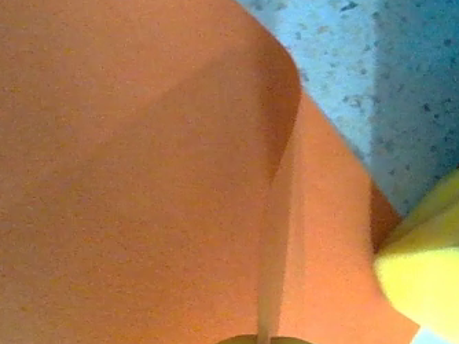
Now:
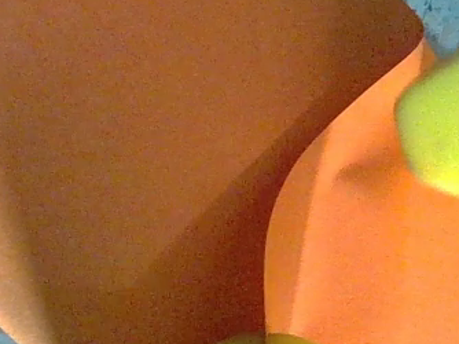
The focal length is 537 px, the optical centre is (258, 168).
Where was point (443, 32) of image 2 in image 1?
out of view
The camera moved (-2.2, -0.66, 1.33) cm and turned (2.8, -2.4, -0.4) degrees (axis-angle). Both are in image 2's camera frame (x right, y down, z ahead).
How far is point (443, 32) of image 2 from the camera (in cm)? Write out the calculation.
Same point in image 1: out of view, so can't triangulate
Depth by eye ≈ 11.7 cm
